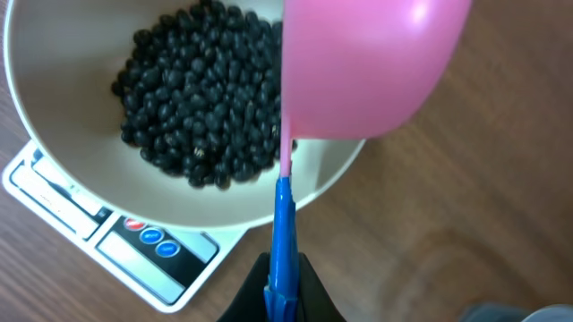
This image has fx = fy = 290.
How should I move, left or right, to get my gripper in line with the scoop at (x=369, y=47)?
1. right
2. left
1.
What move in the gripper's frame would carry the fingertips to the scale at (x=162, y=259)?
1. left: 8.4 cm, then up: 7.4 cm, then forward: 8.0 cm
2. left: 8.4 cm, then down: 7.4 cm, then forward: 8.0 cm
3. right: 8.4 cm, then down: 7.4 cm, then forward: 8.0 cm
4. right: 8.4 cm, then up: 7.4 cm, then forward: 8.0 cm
2.
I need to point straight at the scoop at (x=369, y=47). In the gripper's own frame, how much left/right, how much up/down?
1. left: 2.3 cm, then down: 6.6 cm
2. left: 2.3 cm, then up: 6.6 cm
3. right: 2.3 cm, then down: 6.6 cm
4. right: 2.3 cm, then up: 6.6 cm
4.
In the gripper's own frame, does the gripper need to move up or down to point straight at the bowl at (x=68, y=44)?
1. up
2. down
1.
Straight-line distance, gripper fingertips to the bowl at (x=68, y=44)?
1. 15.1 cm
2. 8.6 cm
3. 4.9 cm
1.
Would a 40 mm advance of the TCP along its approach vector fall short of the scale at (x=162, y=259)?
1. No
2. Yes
2.
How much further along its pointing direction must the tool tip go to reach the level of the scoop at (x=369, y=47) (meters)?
0.013 m
